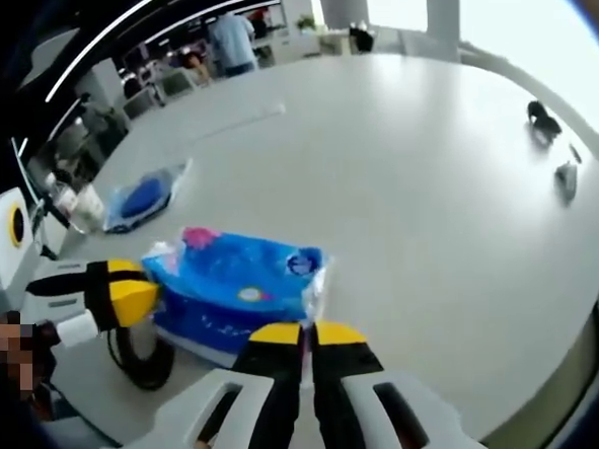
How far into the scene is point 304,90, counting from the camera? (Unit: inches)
Roughly 18.4 in.

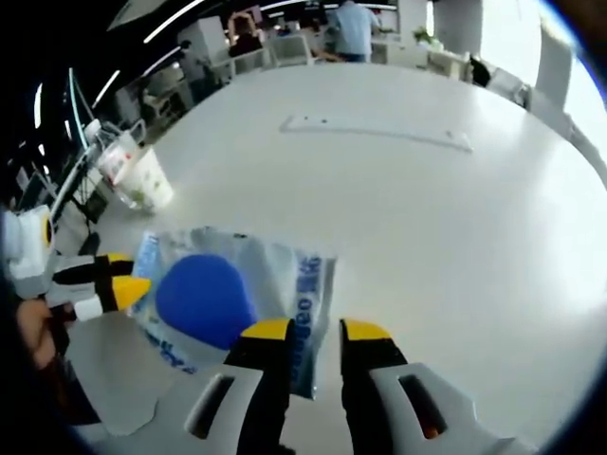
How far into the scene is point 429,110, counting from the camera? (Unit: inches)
Roughly 11.1 in.

